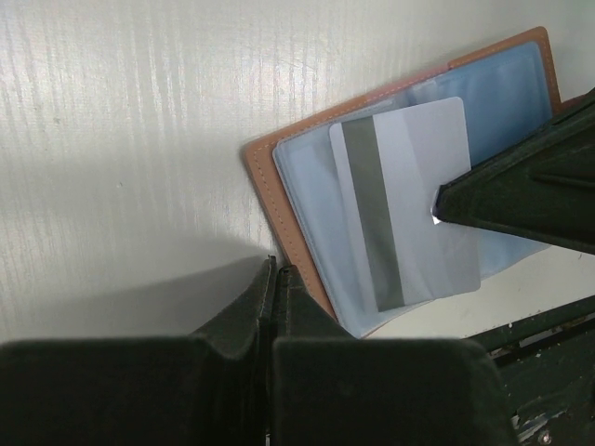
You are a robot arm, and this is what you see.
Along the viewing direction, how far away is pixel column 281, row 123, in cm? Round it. 14 cm
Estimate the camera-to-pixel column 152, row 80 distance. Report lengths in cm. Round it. 12 cm
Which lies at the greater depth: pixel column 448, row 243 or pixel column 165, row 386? pixel column 448, row 243
